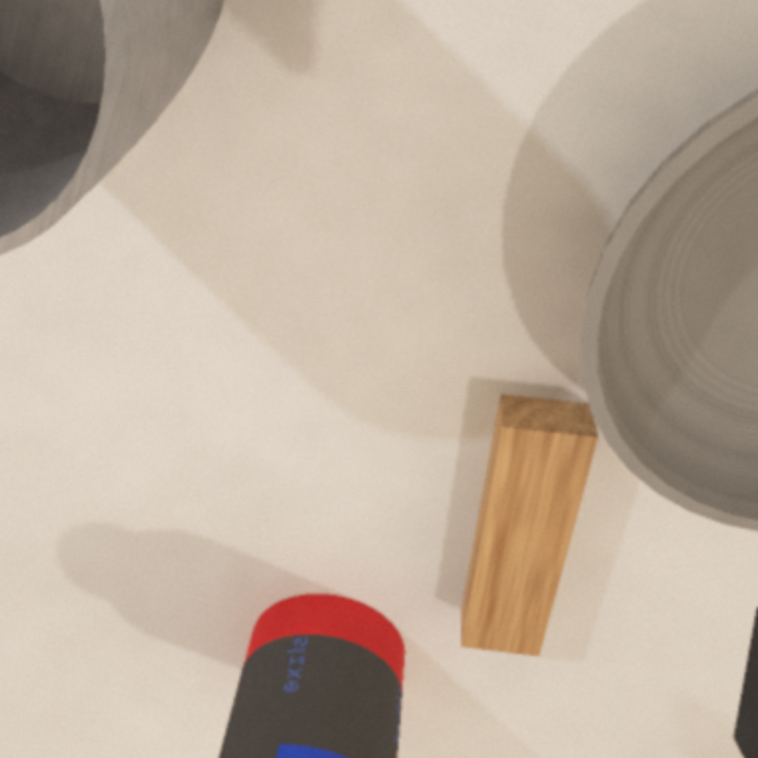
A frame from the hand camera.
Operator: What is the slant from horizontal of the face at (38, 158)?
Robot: 87°
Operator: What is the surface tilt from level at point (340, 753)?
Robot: 90°
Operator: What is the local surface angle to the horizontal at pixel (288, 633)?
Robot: 89°
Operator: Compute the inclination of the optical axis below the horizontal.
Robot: 57°
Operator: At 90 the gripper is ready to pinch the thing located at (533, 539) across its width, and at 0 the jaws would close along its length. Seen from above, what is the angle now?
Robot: 85°
